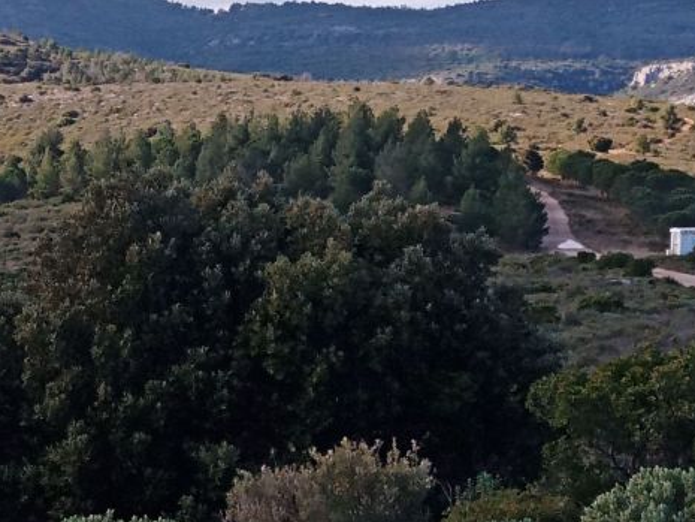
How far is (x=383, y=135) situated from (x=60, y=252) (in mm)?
41948

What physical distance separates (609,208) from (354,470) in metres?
47.1

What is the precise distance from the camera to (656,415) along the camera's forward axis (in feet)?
47.0

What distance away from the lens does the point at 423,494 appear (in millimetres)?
11822

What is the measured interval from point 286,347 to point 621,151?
53979mm

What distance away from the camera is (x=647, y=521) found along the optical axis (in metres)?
10.0

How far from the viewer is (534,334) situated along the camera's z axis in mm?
18475

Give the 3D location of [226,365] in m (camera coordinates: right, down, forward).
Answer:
(-1.19, 1.02, 16.50)

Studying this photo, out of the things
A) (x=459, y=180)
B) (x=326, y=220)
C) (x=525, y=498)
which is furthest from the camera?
(x=459, y=180)

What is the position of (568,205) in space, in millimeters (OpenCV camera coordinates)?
(7365, -1852, 57559)

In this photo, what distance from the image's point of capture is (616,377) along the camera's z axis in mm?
14837

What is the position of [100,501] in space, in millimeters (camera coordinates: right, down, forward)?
(-2307, 2245, 15749)

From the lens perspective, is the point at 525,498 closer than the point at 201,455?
Yes

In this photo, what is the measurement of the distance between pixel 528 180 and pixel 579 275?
20.0 meters

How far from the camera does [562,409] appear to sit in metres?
14.7

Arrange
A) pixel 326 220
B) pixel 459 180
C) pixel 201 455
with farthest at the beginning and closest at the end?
pixel 459 180 → pixel 326 220 → pixel 201 455

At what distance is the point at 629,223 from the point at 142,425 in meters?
41.0

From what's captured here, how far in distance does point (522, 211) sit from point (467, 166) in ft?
19.7

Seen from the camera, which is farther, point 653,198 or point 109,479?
point 653,198

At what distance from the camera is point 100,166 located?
56.8m

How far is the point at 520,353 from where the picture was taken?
1777cm

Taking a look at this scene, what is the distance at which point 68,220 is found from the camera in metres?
17.6

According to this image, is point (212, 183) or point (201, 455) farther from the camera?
point (212, 183)
